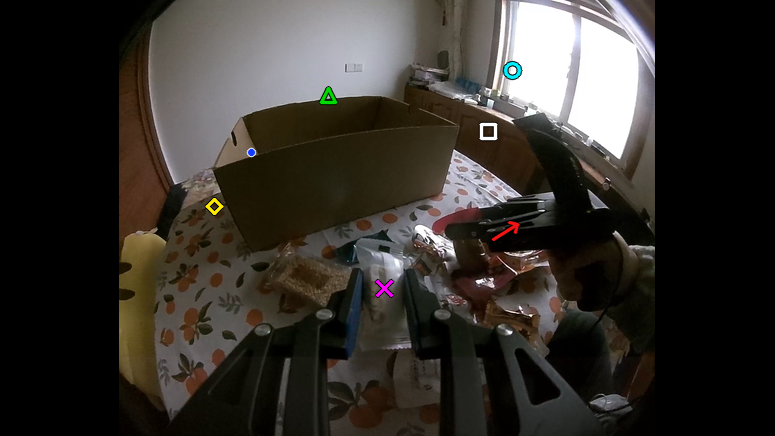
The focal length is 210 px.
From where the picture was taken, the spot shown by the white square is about 1303 millimeters away.
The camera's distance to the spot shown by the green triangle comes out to 1616 millimeters.
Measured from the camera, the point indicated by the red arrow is 147 millimeters away.
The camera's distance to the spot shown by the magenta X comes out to 113 millimeters.
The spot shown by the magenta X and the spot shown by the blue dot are 335 millimeters apart.
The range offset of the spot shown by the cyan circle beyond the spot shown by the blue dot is 977 millimeters.
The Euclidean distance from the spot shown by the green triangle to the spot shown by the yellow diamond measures 1790 millimeters.
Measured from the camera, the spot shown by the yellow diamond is 279 millimeters away.
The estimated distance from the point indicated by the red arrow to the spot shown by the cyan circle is 2142 millimeters.
